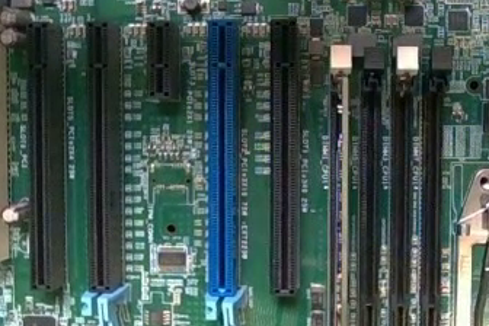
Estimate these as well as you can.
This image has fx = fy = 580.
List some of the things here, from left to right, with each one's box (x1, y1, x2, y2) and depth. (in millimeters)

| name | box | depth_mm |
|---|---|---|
| black memory slot | [26, 23, 67, 291] | 189 |
| black memory slot | [86, 23, 125, 291] | 190 |
| black expansion slot | [269, 19, 301, 297] | 190 |

